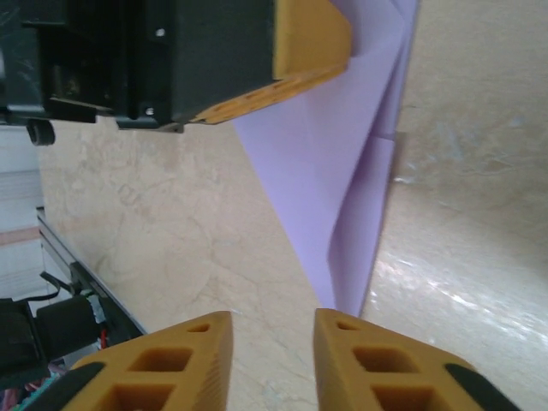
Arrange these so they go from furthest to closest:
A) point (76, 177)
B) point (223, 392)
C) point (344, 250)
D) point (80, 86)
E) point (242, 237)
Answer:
1. point (76, 177)
2. point (242, 237)
3. point (344, 250)
4. point (80, 86)
5. point (223, 392)

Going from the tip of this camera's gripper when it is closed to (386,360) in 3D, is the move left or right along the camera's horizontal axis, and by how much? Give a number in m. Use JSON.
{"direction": "right", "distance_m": 0.024}

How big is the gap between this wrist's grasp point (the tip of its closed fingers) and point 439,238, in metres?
0.072

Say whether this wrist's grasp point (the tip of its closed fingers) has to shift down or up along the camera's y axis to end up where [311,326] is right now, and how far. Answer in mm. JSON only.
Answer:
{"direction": "down", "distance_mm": 32}

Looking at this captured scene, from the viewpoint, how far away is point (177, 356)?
2.86 inches

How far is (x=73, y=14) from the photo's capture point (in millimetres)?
87

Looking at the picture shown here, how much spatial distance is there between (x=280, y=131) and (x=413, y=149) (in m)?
0.068

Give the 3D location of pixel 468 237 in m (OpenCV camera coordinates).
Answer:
(0.069, 0.012, 0.118)

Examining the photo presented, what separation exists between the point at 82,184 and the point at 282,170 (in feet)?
1.092

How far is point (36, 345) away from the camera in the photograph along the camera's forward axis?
35.0 centimetres

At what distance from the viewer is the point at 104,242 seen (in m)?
0.389

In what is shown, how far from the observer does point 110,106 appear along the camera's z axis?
0.113m

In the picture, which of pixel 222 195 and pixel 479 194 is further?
pixel 222 195

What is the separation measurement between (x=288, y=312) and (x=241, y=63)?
13.6 cm

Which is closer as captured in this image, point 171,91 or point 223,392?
point 223,392

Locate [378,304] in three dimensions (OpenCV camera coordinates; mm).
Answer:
(47, 44, 148)

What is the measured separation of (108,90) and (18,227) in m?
0.651

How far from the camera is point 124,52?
107 mm

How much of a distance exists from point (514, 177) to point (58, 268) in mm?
652

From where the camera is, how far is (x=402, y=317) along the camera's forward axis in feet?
0.462

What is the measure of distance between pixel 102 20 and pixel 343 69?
0.087 meters

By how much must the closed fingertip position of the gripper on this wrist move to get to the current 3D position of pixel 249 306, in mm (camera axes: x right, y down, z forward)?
(-15, 31, 120)

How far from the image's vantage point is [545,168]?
100mm

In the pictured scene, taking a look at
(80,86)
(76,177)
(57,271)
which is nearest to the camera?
(80,86)

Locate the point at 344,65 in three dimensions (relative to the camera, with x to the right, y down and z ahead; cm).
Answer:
(2.8, -5.4, 13.1)

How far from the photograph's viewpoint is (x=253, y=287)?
209mm

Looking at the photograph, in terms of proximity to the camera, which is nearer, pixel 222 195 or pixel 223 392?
pixel 223 392
